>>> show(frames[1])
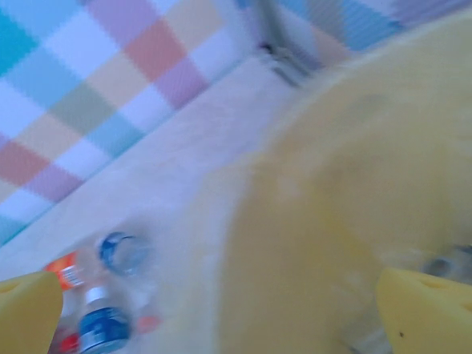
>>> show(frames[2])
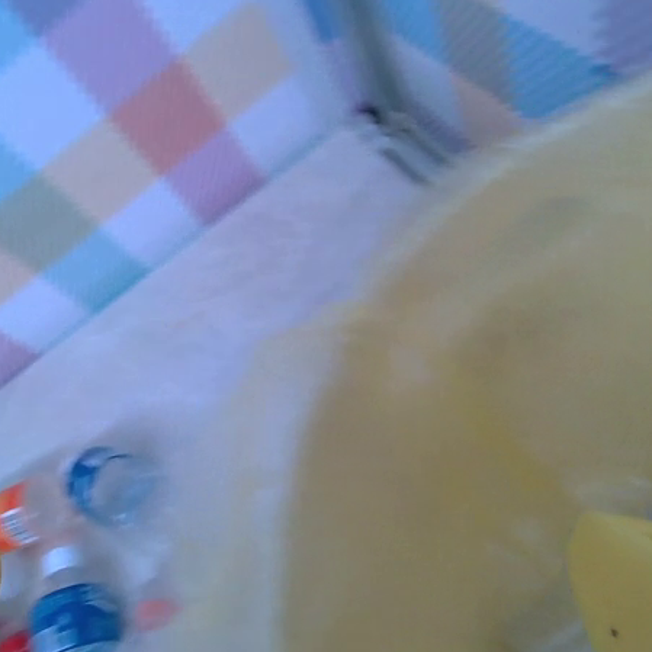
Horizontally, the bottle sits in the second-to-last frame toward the left.
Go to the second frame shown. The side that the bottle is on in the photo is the left.
